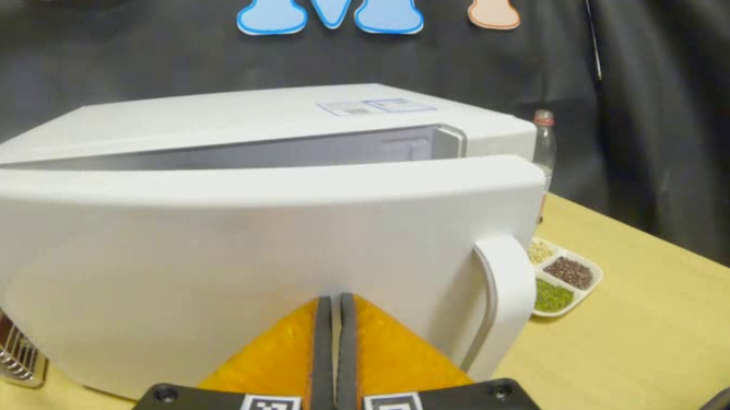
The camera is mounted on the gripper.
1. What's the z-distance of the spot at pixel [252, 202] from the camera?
I'd say 5.0 inches.
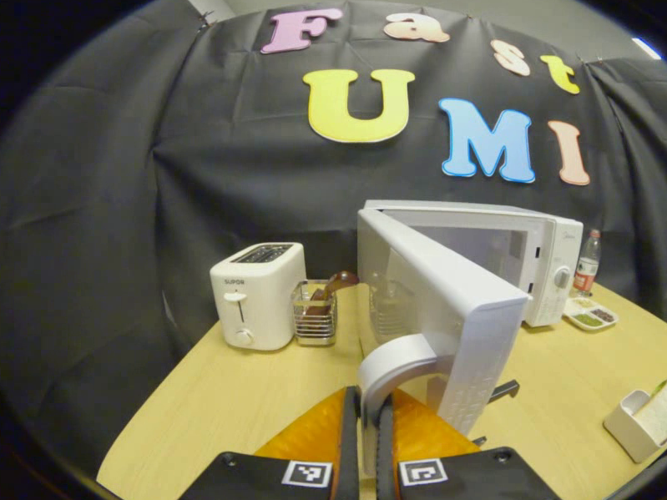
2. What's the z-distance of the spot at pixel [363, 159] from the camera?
I'd say 29.6 inches.
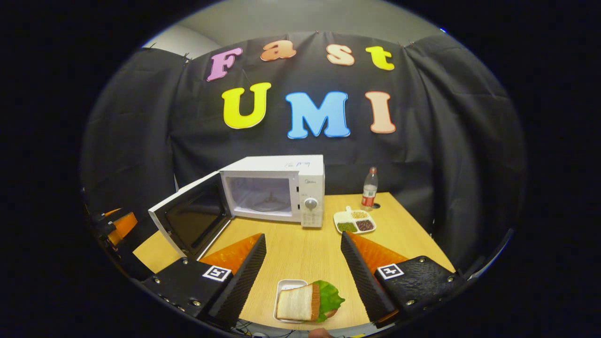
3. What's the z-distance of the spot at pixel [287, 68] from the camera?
I'd say 26.8 inches.
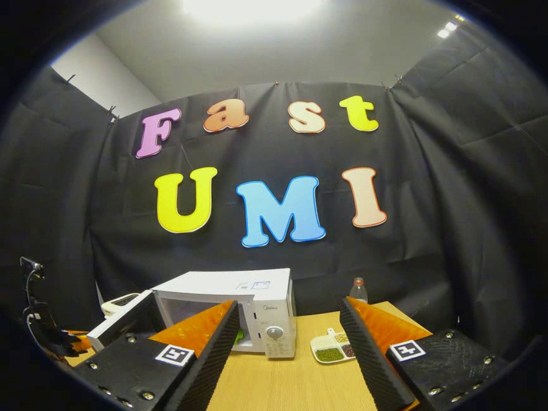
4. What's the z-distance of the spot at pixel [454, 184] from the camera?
I'd say 24.2 inches.
